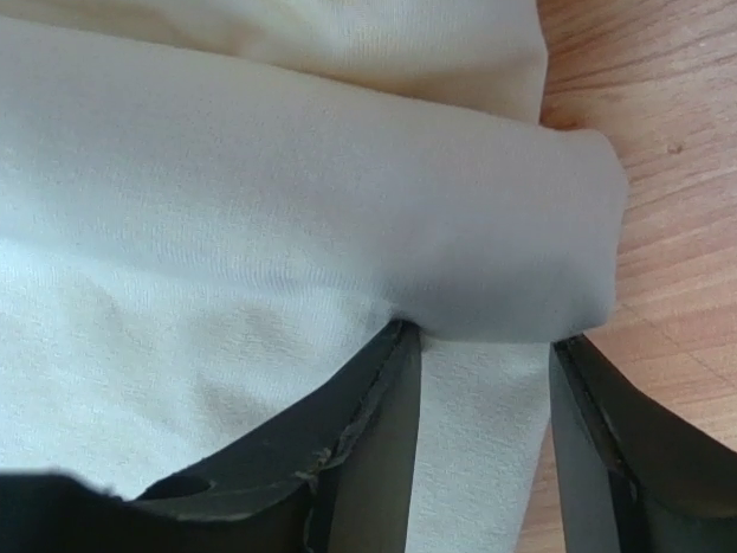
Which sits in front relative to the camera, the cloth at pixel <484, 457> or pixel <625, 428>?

pixel <625, 428>

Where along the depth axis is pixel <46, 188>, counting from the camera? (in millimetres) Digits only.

129

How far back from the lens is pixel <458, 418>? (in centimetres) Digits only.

15.4

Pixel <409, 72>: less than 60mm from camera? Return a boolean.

False

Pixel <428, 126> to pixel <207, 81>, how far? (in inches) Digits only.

1.5

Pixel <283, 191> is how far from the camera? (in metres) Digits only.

0.125

